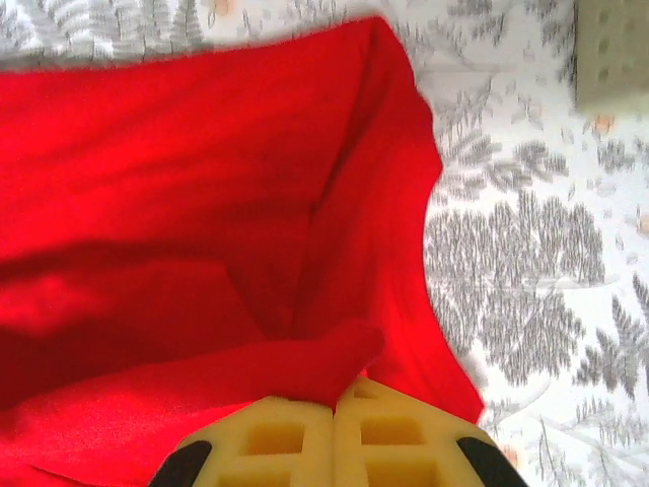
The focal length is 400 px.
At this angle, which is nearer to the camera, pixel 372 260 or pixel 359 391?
pixel 359 391

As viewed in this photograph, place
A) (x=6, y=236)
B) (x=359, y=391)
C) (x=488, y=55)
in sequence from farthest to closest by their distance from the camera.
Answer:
(x=488, y=55), (x=6, y=236), (x=359, y=391)

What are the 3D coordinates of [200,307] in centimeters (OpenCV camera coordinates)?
(-6.4, 3.3, 19.9)

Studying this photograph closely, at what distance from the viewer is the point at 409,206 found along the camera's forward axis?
21.2 cm

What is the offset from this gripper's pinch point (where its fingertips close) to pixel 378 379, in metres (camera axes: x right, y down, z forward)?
(0.026, 0.036, 0.114)

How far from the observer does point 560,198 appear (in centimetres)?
22.2

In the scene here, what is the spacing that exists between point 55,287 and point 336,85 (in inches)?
6.78

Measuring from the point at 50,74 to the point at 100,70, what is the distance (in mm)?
24

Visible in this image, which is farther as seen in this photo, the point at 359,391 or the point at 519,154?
the point at 519,154

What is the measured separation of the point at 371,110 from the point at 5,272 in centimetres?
19.9

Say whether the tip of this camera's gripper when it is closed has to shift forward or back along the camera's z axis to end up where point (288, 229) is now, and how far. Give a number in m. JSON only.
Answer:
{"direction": "forward", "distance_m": 0.111}

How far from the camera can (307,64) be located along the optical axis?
0.203 m

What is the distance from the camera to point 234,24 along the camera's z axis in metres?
0.204

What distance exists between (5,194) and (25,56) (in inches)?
2.78

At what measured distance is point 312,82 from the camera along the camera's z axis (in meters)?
0.203

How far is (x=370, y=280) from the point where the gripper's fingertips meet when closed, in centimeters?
11.7

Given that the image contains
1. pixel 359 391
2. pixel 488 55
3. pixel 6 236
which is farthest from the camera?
pixel 488 55

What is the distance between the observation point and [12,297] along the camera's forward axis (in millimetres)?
190

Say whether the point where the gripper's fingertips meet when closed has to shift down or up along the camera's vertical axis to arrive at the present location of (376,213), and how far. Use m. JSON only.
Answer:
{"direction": "up", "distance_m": 0.051}

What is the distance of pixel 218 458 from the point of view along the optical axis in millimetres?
59

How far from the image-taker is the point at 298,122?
20.3 cm

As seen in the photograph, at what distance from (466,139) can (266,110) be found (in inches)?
4.30

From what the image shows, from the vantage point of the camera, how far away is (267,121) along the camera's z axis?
20.3 cm

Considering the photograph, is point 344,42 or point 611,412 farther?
point 611,412

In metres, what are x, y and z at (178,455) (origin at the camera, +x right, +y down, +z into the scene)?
(-0.023, 0.032, 0.060)

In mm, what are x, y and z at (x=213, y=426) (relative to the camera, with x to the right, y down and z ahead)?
(-20, 32, 68)

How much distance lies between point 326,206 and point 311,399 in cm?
13.5
